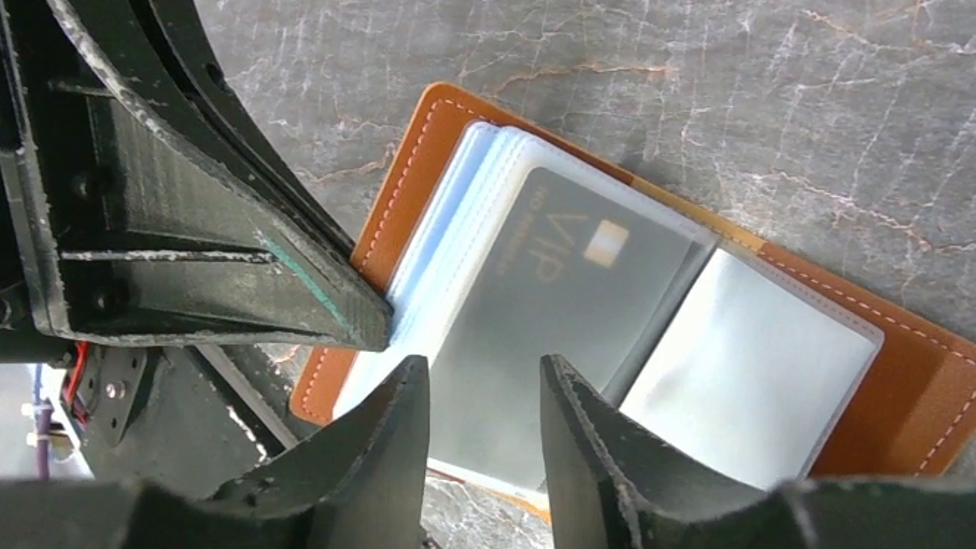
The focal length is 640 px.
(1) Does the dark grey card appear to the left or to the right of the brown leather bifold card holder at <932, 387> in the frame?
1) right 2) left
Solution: 2
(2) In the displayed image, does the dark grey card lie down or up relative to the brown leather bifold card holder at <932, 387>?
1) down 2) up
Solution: 2
